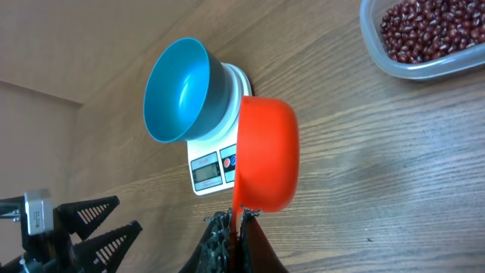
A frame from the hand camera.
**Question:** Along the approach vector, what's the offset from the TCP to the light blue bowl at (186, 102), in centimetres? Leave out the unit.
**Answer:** 36.3

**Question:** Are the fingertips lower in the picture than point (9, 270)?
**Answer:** no

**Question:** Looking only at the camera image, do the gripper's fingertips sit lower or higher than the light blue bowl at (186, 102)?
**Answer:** lower

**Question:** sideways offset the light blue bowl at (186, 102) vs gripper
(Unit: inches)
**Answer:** left: 4.0

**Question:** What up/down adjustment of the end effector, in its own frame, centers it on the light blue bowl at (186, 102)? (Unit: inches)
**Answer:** down: 2.4

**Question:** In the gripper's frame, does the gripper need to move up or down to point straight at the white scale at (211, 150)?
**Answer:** down

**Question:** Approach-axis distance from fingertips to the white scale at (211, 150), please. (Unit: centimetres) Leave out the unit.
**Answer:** 29.6

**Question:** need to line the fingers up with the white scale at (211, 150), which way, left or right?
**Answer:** left

